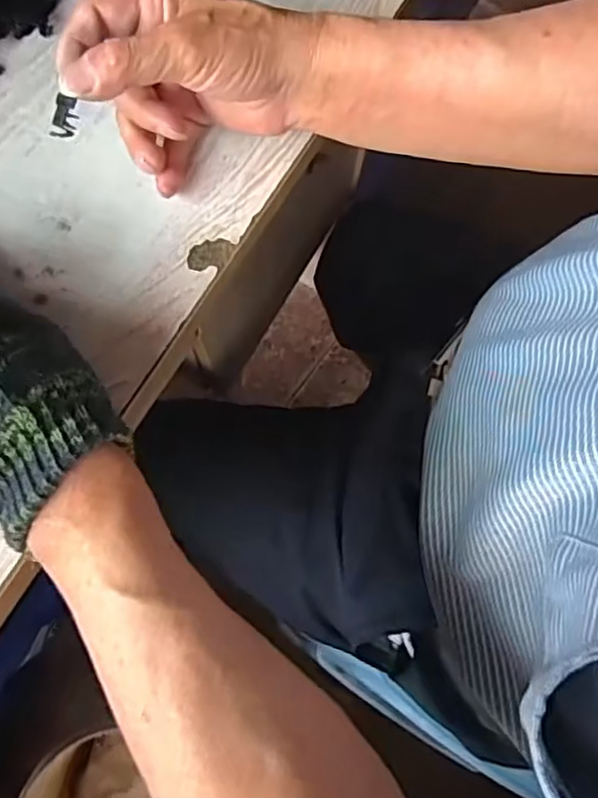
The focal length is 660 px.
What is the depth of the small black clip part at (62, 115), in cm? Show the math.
Edge pixels: (69, 95), (61, 138)
Actual span ≈ 2.1 cm
Span in pixels = sqrt((69 - 61)^2 + (138 - 95)^2) = 44 px
Depth = focal length * actual span / span in pixels = 660 * 2.1 / 44 = 31.5 cm
